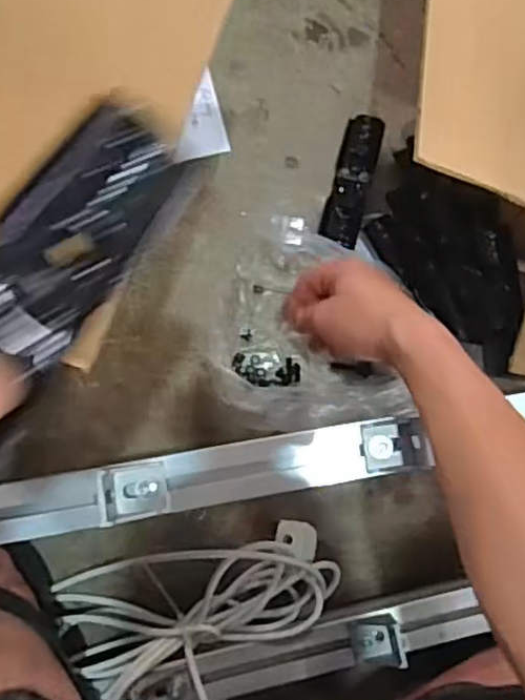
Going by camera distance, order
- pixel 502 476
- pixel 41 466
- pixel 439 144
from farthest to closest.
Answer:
pixel 41 466, pixel 439 144, pixel 502 476

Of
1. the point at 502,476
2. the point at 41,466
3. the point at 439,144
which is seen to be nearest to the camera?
the point at 502,476

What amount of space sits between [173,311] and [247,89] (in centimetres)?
22.4

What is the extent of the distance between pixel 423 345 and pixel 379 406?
140 mm

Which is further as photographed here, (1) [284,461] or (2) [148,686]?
(2) [148,686]

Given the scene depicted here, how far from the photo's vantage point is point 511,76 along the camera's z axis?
531mm

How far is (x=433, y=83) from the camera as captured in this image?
18.94 inches

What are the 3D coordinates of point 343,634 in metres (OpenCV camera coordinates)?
(0.069, 0.237, 0.576)

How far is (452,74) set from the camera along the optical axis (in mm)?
489

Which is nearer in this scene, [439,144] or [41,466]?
[439,144]

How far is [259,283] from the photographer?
0.662 m

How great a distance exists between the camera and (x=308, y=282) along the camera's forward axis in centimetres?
56.2

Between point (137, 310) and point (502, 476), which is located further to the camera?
point (137, 310)

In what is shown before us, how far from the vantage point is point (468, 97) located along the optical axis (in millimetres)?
501

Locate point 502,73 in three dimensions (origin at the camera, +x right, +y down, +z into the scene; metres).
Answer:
(0.181, -0.206, 0.522)

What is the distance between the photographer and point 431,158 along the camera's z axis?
478mm

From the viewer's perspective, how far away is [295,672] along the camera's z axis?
0.586m

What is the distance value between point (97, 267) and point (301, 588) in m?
0.498

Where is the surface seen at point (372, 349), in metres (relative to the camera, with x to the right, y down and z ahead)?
(0.076, 0.000, 0.477)

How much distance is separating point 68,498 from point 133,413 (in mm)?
157

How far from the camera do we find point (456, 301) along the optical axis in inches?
24.13

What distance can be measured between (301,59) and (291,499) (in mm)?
420

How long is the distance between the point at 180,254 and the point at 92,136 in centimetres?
48.8
